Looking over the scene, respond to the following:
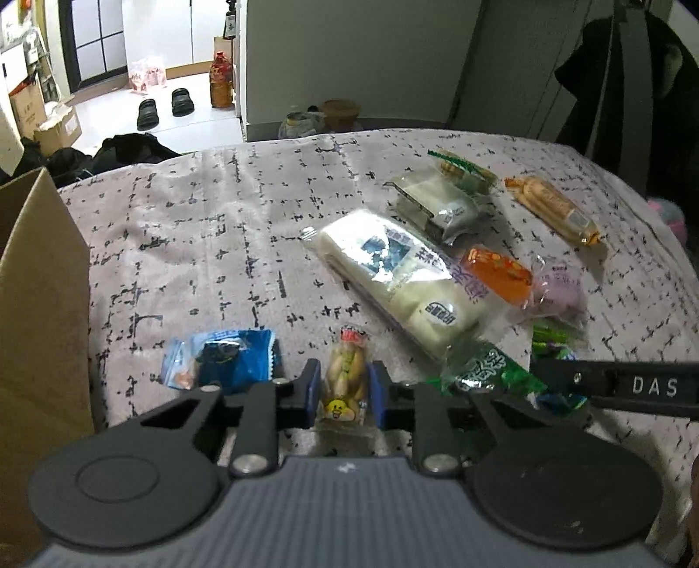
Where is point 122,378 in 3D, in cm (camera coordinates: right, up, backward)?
(-12.7, -4.9, -14.8)

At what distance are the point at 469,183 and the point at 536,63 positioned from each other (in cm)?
106.7

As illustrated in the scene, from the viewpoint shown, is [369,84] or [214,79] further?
[214,79]

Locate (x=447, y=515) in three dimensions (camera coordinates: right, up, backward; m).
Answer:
(0.017, -0.038, -0.044)

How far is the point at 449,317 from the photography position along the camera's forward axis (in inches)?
6.10

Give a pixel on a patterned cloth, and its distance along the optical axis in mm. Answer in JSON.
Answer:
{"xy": [210, 227], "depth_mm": 227}

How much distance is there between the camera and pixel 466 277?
16.3 centimetres

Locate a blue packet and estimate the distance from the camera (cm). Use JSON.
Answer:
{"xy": [227, 356], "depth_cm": 14.0}

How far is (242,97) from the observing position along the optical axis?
107.0cm

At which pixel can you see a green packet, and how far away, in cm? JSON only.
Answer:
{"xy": [485, 369], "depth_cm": 15.0}

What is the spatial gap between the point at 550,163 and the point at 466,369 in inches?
14.17

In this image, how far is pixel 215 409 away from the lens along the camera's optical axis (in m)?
0.08

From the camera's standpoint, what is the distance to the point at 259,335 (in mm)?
158

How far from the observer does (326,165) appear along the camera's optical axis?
28.2cm

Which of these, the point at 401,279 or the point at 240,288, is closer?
the point at 401,279

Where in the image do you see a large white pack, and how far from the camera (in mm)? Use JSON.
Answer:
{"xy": [393, 271], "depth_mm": 179}

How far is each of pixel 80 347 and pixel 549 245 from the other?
0.35 metres

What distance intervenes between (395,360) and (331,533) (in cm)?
13.9

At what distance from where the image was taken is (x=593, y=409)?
163 millimetres

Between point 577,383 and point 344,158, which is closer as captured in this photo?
point 577,383

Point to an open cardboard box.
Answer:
(39, 306)

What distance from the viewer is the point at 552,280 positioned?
0.20 meters
